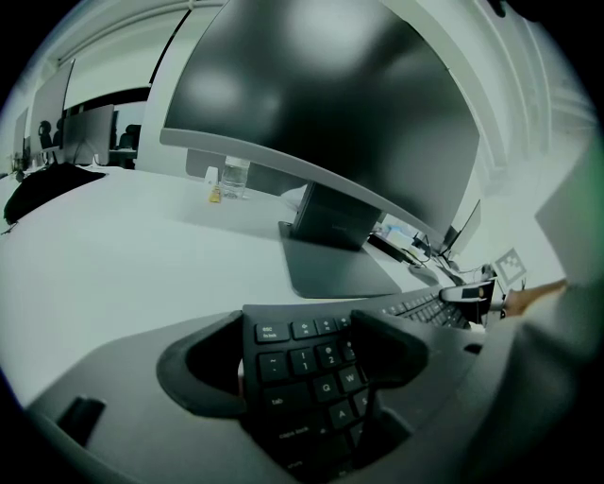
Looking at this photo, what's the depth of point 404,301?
Approximately 5.2 inches.
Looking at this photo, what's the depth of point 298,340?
Approximately 3.3 inches.
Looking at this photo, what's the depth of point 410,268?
Approximately 14.1 inches.
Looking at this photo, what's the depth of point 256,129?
Approximately 4.2 inches.
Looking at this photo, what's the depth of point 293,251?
Approximately 8.5 inches.
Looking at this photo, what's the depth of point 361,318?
Approximately 3.1 inches.
